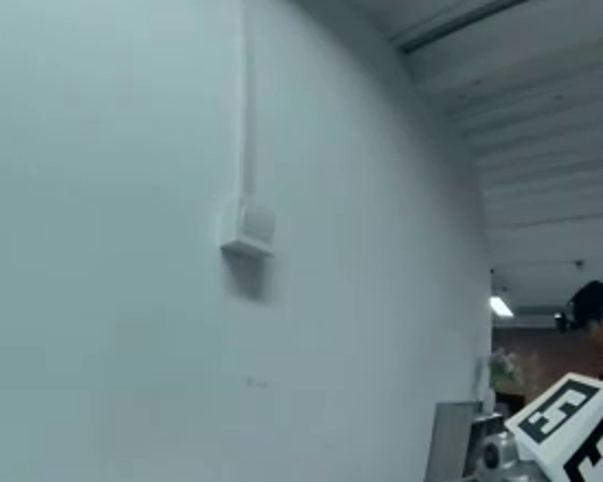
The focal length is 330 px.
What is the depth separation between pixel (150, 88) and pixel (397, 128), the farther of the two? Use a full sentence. The extra depth of pixel (397, 128) over pixel (150, 88) is 78.7 centimetres.
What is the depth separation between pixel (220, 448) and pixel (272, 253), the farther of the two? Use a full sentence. The extra depth of pixel (272, 253) over pixel (220, 448) is 12.8 centimetres.
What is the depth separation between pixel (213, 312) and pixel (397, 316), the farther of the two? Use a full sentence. The extra depth of pixel (397, 316) over pixel (213, 312) is 49.4 centimetres.
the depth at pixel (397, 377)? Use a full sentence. Relative to the camera, pixel (397, 377) sits at a depth of 96.9 centimetres.
